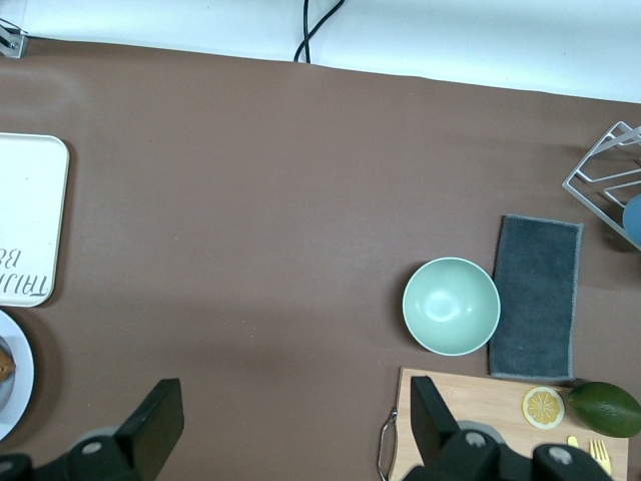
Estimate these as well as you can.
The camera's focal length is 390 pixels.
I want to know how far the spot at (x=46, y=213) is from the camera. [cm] Maybe 59.5 cm.
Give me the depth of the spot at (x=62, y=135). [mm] About 611 mm from the camera.
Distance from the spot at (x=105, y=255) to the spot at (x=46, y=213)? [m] Roughly 0.114 m in a straight line.
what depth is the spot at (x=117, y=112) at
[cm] It's 61.3 cm away.
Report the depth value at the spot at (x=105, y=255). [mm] Depth: 591 mm.
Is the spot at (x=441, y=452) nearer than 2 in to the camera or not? No
